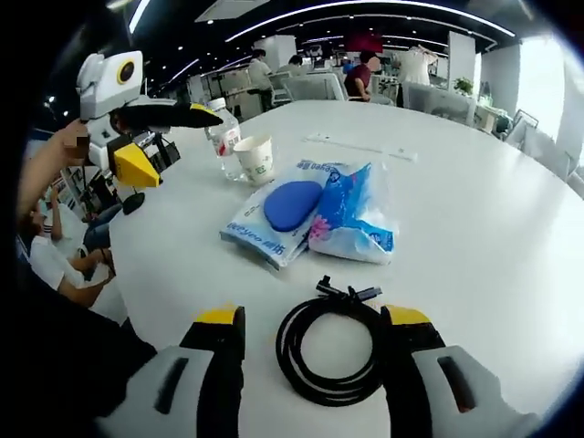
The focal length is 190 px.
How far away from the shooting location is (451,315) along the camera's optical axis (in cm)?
15.7

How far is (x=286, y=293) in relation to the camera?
21.1 cm

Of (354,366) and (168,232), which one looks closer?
(354,366)

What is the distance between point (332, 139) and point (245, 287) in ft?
1.447

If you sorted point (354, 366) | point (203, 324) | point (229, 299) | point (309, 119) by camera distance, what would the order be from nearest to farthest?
point (203, 324), point (354, 366), point (229, 299), point (309, 119)

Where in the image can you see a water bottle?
(223, 135)

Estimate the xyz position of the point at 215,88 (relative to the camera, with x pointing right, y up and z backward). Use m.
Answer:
(-2.546, 3.717, -3.912)

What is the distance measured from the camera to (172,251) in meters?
0.275

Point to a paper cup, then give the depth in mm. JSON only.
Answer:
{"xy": [256, 159], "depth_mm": 323}

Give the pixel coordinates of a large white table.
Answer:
[511, 228]

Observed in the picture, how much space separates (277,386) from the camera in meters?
0.136

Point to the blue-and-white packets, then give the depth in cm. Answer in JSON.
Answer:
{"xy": [315, 214], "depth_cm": 26.0}

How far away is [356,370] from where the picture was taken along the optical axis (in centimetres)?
14.2

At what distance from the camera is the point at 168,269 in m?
0.248

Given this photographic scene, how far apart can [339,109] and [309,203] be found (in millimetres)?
677

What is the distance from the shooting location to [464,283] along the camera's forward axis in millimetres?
179

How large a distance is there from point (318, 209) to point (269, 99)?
3.420 meters

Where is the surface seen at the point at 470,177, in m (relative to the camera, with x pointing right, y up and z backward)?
(0.378, 0.107, -0.325)

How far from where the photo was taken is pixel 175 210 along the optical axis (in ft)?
1.183

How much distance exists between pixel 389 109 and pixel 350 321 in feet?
2.984

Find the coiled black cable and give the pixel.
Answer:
(333,350)

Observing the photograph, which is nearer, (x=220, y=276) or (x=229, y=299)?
(x=229, y=299)
